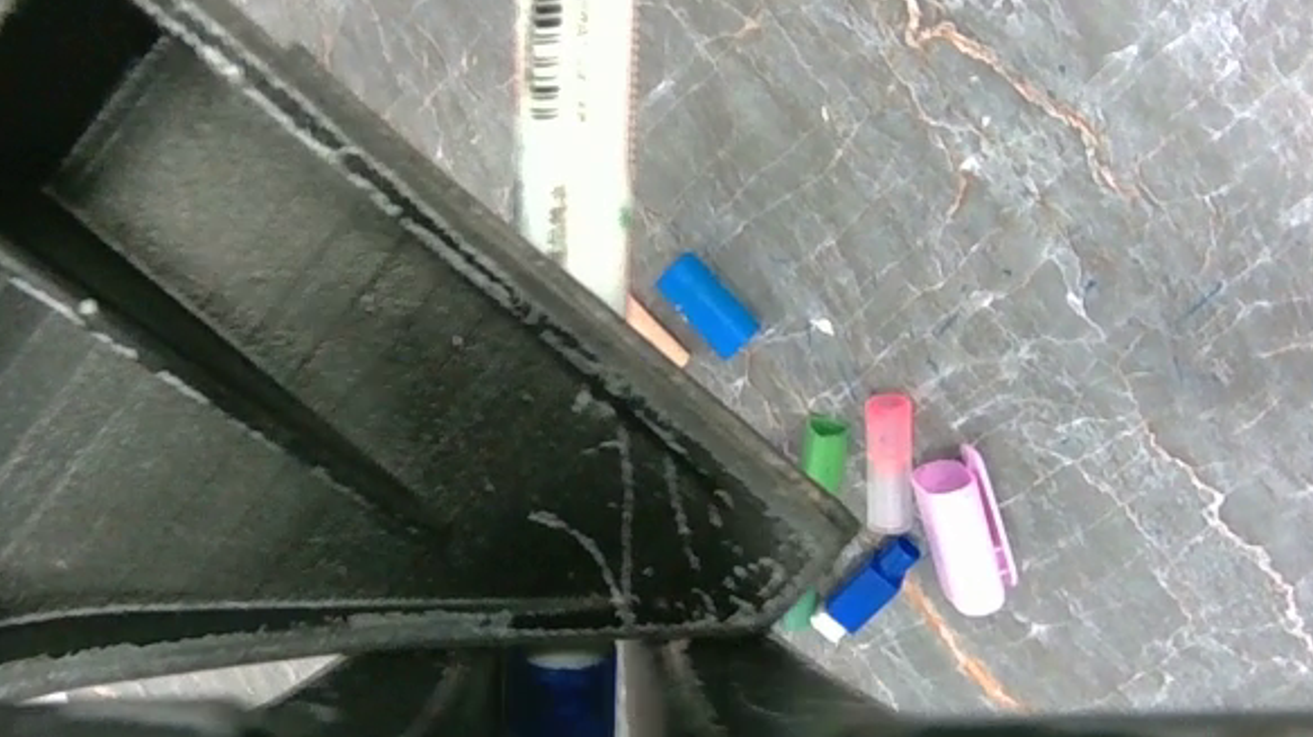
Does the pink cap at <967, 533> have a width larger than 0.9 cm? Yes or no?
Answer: Yes
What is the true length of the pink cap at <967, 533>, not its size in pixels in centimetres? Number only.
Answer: 4.4
